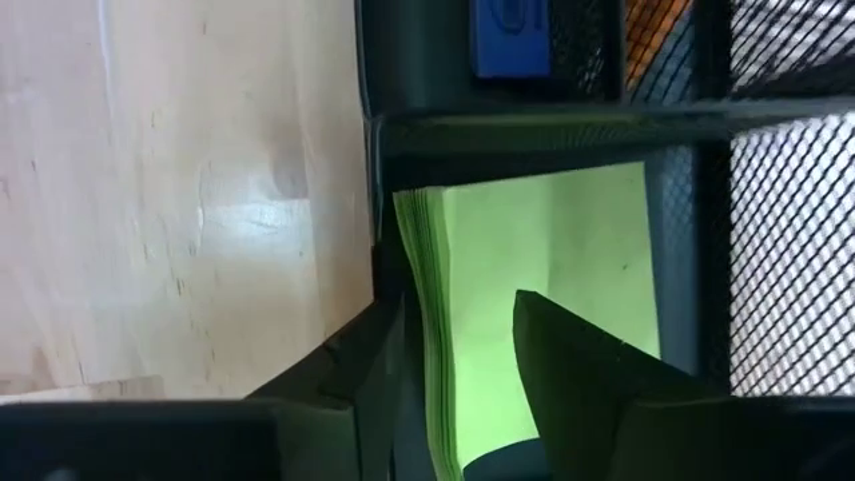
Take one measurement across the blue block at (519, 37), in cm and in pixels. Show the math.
True size: about 2.0 cm
Edges: (471, 39), (548, 37)
Apparent size = sqrt((548 - 471)^2 + (39 - 37)^2) = 77 px
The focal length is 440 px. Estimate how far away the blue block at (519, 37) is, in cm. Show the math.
Depth = focal length * true size / apparent size = 440 * 2.0 / 77 = 11.4 cm
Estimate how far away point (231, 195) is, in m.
0.12
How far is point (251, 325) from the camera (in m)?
0.12
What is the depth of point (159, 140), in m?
0.11
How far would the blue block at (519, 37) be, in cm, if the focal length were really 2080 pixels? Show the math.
Depth = focal length * true size / apparent size = 2080 * 2.0 / 77 = 54.0 cm
